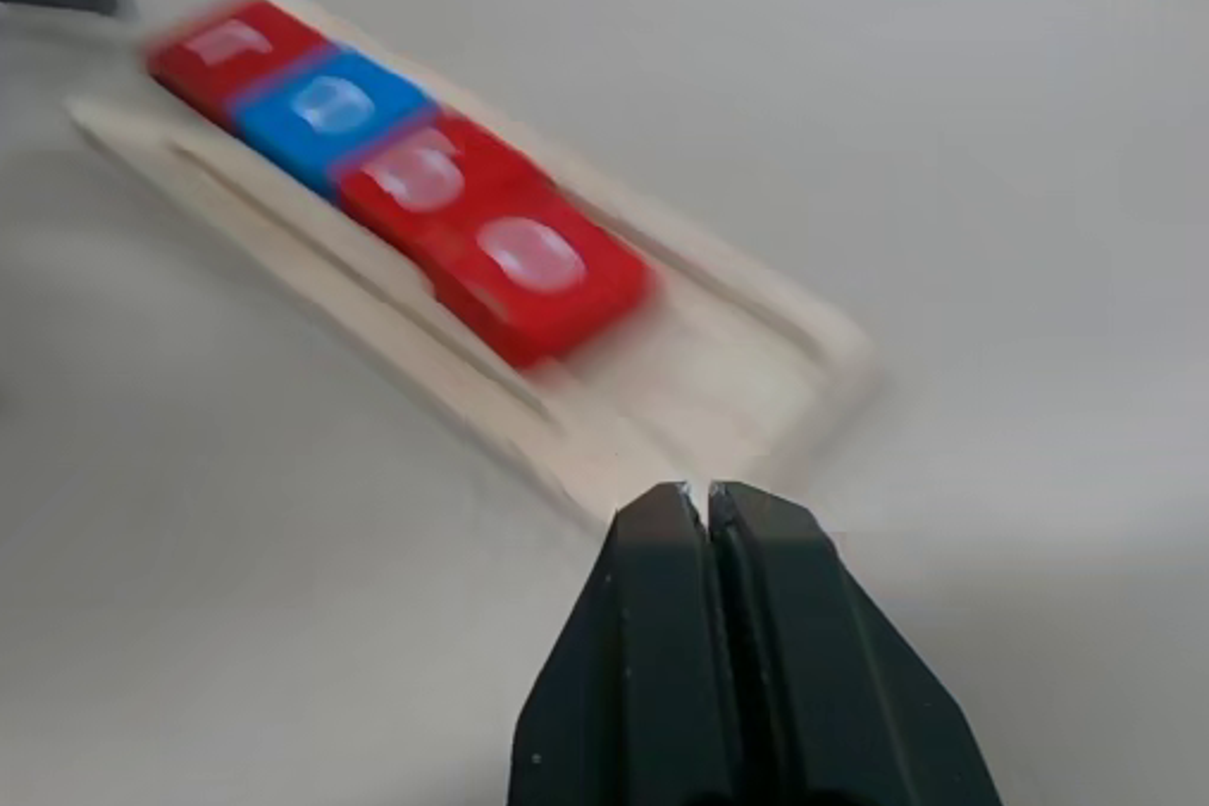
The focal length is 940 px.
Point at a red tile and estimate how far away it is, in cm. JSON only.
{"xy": [444, 165], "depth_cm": 18.4}
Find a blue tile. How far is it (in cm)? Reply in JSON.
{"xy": [323, 113], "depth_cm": 19.3}
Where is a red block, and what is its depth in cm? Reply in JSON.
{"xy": [227, 48], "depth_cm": 20.6}
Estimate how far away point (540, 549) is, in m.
0.144
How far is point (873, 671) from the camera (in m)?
0.066
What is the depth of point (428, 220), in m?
0.174
